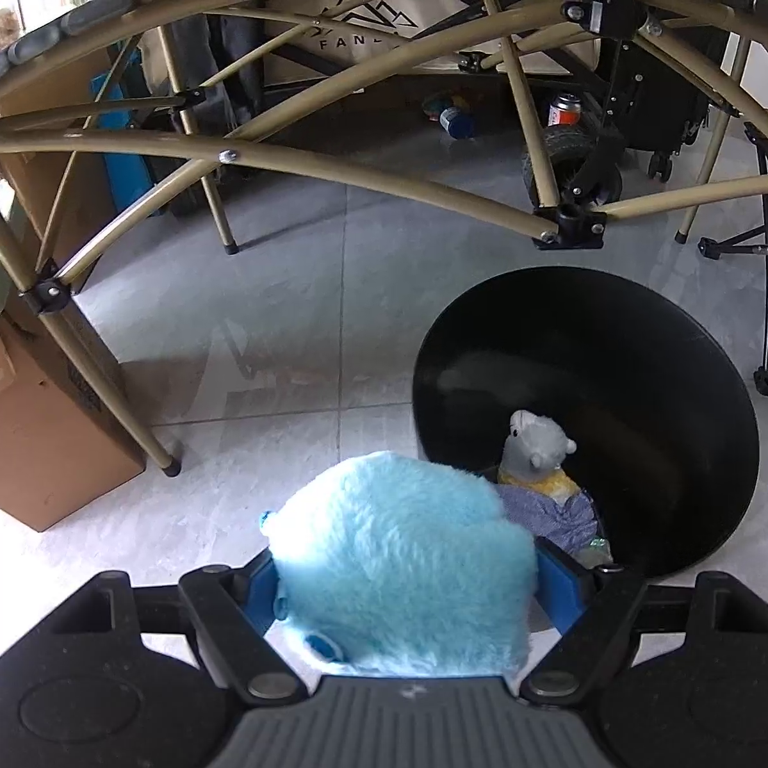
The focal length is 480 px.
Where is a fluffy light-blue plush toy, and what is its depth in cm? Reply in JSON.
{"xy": [405, 571], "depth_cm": 11.1}
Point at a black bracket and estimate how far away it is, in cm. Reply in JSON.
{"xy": [50, 296], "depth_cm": 28.2}
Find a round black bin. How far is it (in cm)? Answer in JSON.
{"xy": [590, 351], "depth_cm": 38.0}
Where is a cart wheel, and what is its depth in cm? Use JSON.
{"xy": [569, 143], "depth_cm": 64.6}
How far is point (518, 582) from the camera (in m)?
0.115
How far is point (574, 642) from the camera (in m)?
0.071
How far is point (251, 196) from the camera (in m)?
0.856
